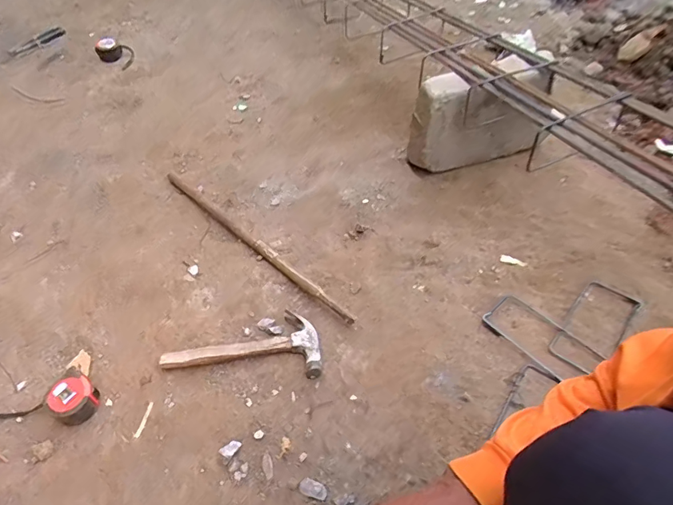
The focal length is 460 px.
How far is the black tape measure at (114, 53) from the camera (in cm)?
145.1
